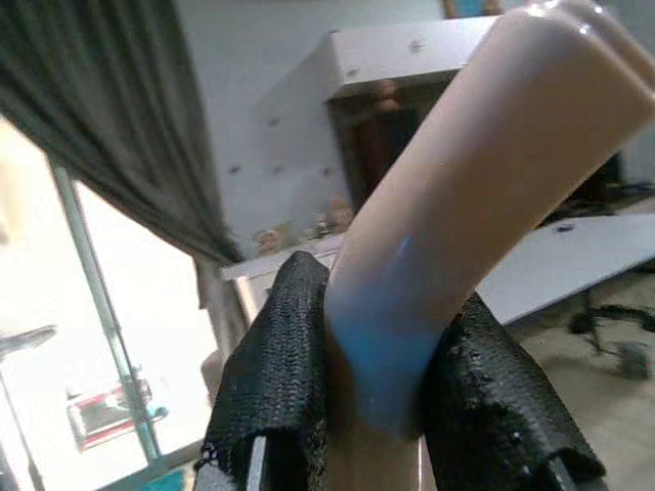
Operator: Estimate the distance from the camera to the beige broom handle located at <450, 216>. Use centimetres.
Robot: Around 6.1 centimeters
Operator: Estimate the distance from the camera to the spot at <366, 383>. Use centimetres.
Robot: Around 6.9 centimeters
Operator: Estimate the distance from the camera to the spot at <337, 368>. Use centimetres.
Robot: Around 6.8 centimeters
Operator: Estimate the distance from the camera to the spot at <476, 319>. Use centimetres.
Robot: Around 6.8 centimeters
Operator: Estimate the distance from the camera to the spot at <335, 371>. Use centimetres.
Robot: Around 6.8 centimeters
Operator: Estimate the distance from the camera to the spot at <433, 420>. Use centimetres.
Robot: Around 6.4 centimeters
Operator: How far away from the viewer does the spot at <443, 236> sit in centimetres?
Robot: Around 6.1 centimeters
